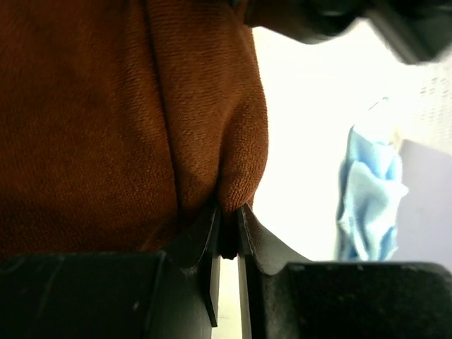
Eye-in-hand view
From the brown cloth located at (134, 114), is the gripper toward the left or right edge of the image?
A: left
B: right

B: right

Which vertical direction in the frame gets the light blue towel located at (374, 190) over to the brown cloth located at (134, 114)?
A: down
B: up

B: up

Which way does the brown cloth located at (134, 114) need to move relative to the camera to reach the light blue towel located at (374, 190), farther or closer?
A: farther
B: closer

A: farther

Tell me whether the brown cloth located at (134, 114) is left or right of the light blue towel located at (374, 190) in the image.
A: right
B: left

B: left

